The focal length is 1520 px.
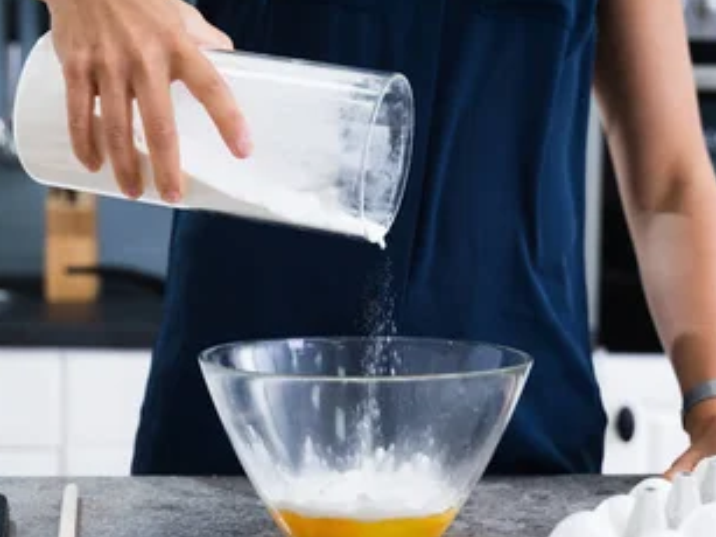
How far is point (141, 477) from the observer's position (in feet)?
3.77

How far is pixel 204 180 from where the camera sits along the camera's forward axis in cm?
93

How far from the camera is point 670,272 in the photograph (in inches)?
51.9

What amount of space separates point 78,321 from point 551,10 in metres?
1.05

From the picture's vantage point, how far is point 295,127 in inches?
36.5

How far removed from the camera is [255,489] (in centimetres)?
107

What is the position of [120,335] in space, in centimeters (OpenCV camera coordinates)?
(-33, 9, 213)

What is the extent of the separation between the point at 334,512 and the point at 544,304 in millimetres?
446

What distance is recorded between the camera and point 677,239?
1.32 m

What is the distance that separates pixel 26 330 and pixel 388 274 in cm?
95

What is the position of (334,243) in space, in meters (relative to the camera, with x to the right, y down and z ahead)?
(-0.02, -0.02, 1.28)

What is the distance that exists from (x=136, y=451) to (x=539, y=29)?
515 mm

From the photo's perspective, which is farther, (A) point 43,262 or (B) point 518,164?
(A) point 43,262

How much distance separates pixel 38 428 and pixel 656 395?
0.89m

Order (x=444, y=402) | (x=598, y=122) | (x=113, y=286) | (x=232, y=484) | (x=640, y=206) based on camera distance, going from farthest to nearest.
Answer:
1. (x=113, y=286)
2. (x=598, y=122)
3. (x=640, y=206)
4. (x=232, y=484)
5. (x=444, y=402)

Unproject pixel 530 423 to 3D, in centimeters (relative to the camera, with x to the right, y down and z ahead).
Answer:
(15, 13, 129)

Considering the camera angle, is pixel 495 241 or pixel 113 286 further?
pixel 113 286

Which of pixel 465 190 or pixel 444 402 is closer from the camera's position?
pixel 444 402

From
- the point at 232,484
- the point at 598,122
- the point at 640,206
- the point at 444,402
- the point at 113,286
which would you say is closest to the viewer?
the point at 444,402

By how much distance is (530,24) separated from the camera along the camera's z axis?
4.32 ft

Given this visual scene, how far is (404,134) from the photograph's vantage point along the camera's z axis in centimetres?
106

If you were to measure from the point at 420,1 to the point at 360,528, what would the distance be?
1.75 ft

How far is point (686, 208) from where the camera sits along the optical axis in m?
1.32
